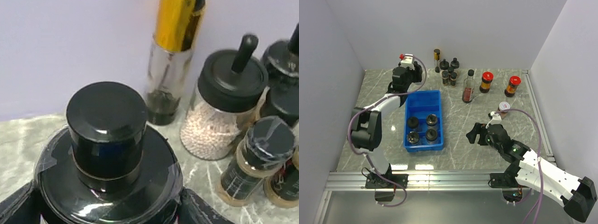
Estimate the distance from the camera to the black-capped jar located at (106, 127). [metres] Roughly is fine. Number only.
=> 0.10
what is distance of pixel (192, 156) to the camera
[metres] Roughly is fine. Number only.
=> 0.40
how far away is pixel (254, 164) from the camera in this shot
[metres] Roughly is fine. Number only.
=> 0.31
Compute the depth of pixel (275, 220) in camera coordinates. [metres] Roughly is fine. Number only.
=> 0.37
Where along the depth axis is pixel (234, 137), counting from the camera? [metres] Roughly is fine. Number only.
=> 0.38
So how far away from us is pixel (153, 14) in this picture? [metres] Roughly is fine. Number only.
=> 0.35
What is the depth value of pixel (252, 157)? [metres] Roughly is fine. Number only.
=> 0.30
